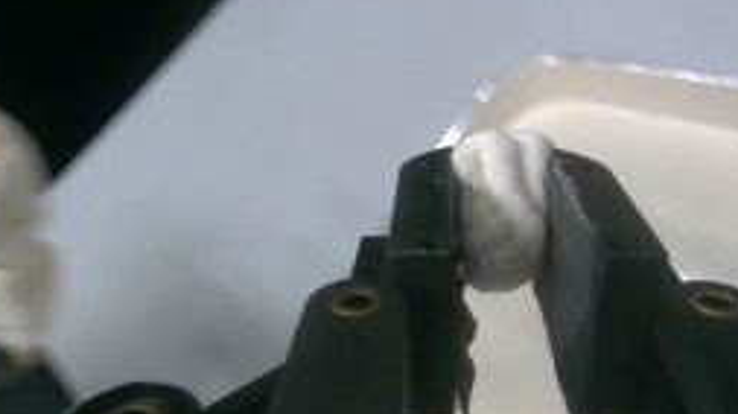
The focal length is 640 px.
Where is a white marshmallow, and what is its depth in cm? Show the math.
Location: (500, 161)
Endpoints: (503, 135), (503, 290)
Size in the image = 290 - 135 = 155 px
True size ≈ 2.7 cm
Distance = focal length · true size / size in the image = 640 · 2.7 / 155 = 11.1 cm
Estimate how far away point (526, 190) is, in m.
0.10
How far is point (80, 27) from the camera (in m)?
0.94
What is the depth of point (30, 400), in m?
0.15
